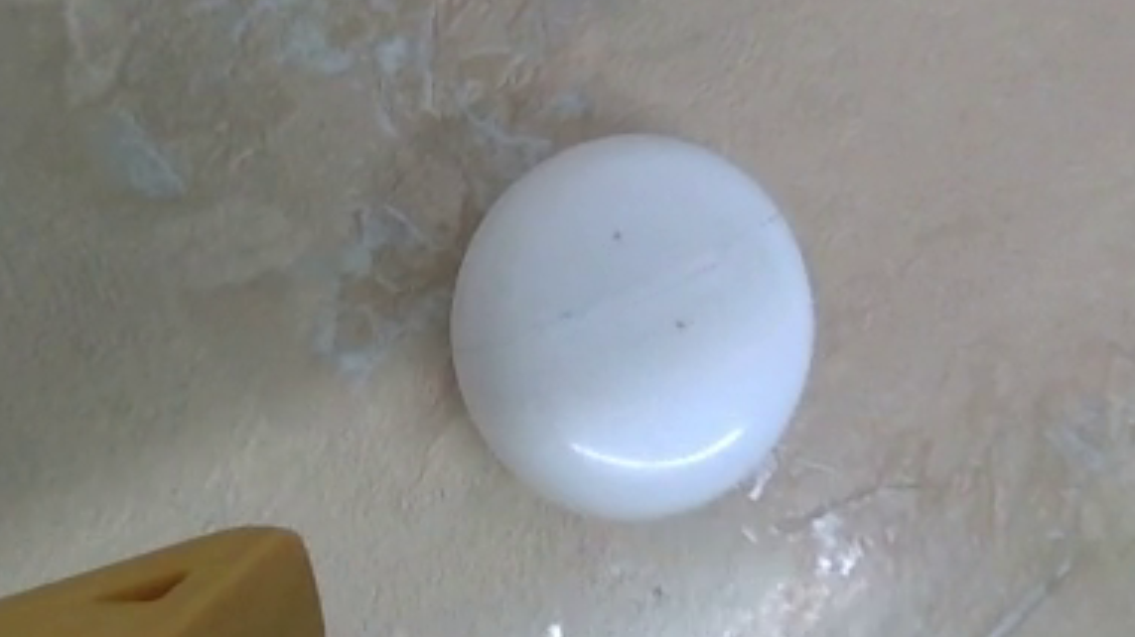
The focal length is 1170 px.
[INFO] the white charging case @ [633, 364] width, estimated (centimetres): 4.8
[INFO] the white charging case @ [633, 364] camera range (centimetres): 14.4
